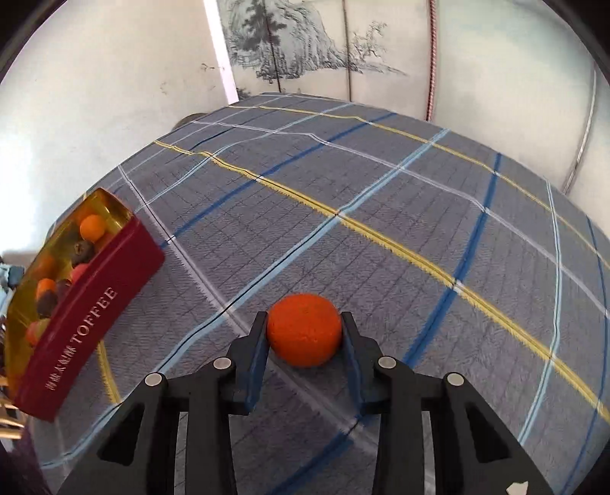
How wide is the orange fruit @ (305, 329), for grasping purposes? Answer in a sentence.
A grasp on the orange fruit @ (305, 329) requires a jaw opening of about 34 millimetres.

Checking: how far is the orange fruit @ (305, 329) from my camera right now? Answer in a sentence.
Seen from the camera, the orange fruit @ (305, 329) lies at a depth of 100 millimetres.

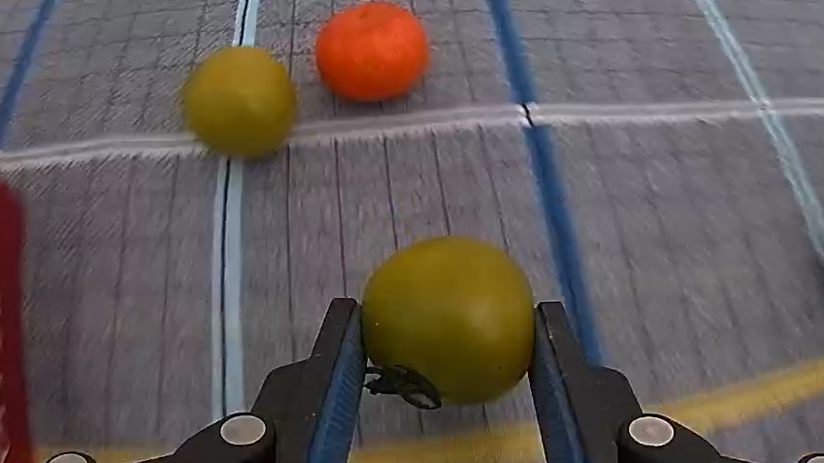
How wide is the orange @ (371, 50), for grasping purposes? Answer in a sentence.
A grasp on the orange @ (371, 50) requires a jaw opening of about 38 millimetres.

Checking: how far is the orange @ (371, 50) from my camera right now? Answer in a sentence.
Seen from the camera, the orange @ (371, 50) lies at a depth of 188 millimetres.

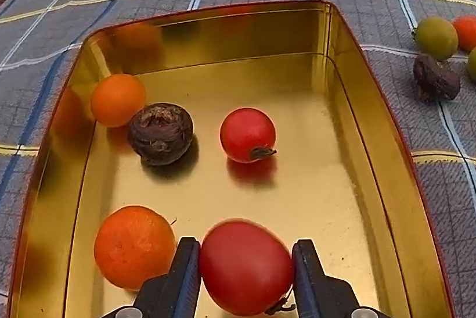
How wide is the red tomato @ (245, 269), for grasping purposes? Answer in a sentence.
A grasp on the red tomato @ (245, 269) requires a jaw opening of about 32 millimetres.

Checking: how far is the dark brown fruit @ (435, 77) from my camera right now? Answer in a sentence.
Seen from the camera, the dark brown fruit @ (435, 77) lies at a depth of 206 millimetres.

